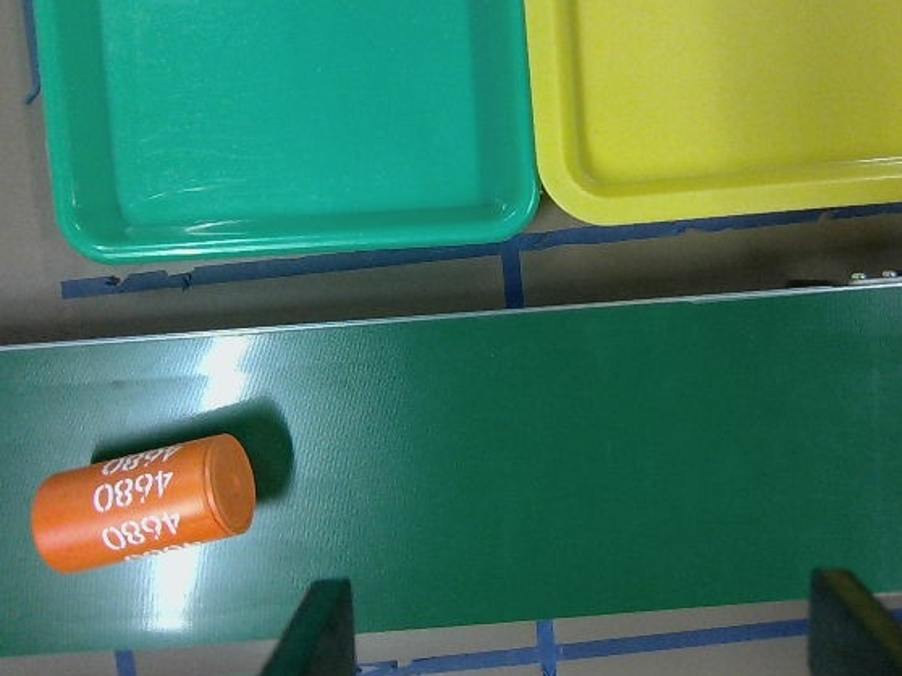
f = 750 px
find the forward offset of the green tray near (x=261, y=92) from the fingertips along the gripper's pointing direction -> 26.0 centimetres
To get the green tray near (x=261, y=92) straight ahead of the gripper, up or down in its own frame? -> up
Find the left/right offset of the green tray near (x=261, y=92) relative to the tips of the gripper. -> left by 15.3 centimetres
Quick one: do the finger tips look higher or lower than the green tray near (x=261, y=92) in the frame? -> lower
